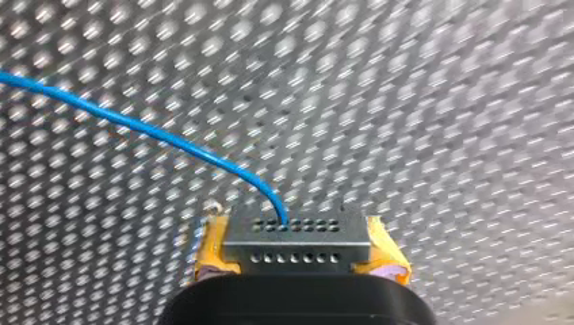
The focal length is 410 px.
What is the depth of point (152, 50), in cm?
25.3
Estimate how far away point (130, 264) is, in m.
0.344
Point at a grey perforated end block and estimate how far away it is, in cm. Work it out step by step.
Position in the image: (317, 245)
Endpoints: (225, 239), (368, 239)
Size in the image = 368 - 225 = 143 px
Real size ≈ 3.9 cm
Depth = focal length × real size / size in the image = 410 × 3.9 / 143 = 11.2 cm
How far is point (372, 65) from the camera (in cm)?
25.4
